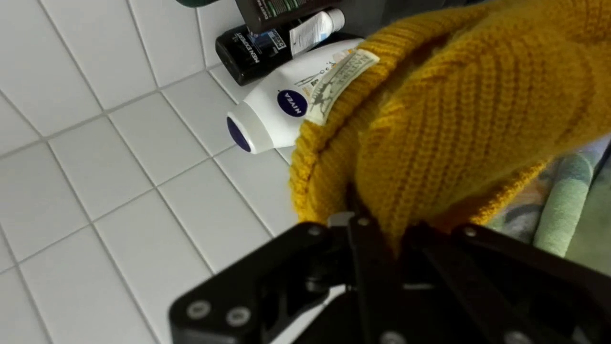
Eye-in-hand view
From this vantage point, how far off is the spot at x=343, y=55?
About 471 millimeters
Distance of the spot at x=147, y=311 from the lens?
About 354 millimeters
Along the viewing direction, how far away is the spot at x=369, y=31?
About 483 millimeters
Which one is more distant from the lens: the spot at x=141, y=268 or the spot at x=447, y=134?
The spot at x=141, y=268
What's the distance between the spot at x=369, y=31 and the spot at x=447, y=134?
About 409 millimeters
what depth is the spot at x=70, y=214 at
About 393 millimeters
Work out how far the spot at x=275, y=71 is from the camera's viewpoint.
About 451 millimeters
